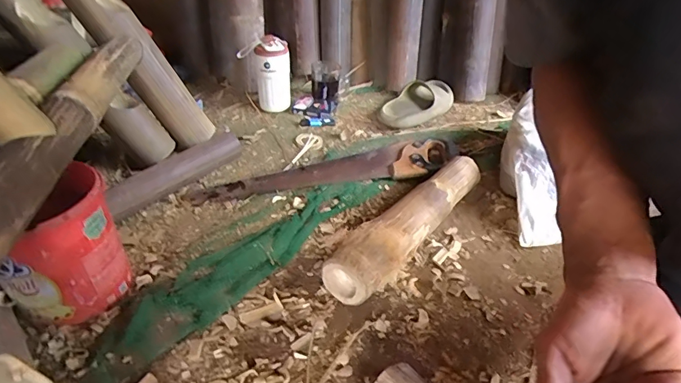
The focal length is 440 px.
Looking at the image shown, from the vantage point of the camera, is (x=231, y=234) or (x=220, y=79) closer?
(x=231, y=234)

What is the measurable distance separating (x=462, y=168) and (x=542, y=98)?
1.183ft

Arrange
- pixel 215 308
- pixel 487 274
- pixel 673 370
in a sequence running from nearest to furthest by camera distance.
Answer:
1. pixel 673 370
2. pixel 215 308
3. pixel 487 274

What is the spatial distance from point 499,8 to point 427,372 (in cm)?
92.5

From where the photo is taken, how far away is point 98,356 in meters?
0.48

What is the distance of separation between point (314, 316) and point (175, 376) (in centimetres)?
17.2

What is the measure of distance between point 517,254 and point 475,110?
52.6cm

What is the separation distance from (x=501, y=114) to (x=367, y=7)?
1.420 ft

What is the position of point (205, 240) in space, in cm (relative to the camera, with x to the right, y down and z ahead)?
(-20.2, 7.3, 66.3)

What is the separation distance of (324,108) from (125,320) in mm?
671

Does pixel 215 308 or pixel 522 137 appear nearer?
pixel 215 308

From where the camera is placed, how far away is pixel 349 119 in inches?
40.50

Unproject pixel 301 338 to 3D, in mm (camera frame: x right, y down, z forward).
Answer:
(-47, 176, 533)

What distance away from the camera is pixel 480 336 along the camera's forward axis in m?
0.55

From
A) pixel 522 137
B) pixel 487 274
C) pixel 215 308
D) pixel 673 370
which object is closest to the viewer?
pixel 673 370

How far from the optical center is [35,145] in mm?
441

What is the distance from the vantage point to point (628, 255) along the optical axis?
0.31 meters

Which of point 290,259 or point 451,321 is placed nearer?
point 451,321

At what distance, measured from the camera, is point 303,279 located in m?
0.62

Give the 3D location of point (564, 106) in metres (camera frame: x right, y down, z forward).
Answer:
(0.186, -0.071, 0.369)

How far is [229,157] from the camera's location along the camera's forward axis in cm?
83.4

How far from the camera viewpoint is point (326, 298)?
0.59 metres

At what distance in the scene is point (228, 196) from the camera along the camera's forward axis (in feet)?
2.48
